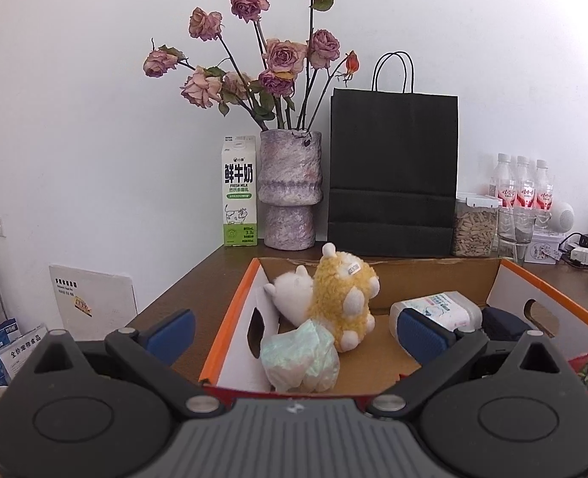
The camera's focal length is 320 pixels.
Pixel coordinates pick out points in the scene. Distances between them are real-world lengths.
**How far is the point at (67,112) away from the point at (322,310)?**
1.013 m

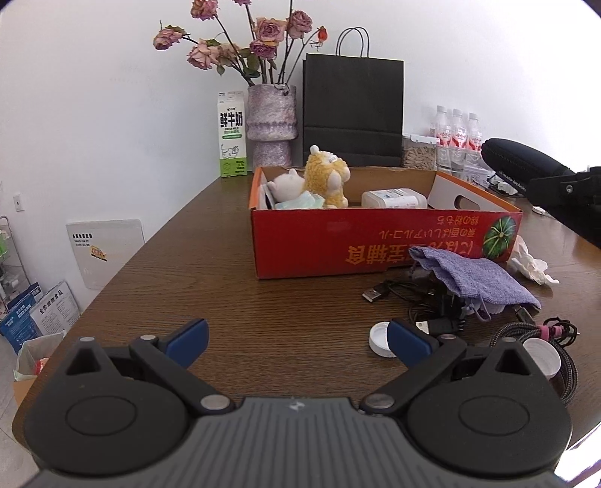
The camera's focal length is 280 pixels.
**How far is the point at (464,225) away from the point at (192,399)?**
0.297 m

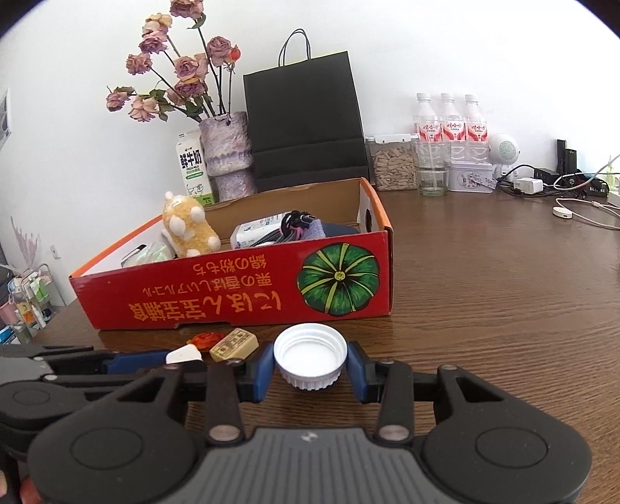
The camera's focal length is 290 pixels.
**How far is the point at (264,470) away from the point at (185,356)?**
0.165 m

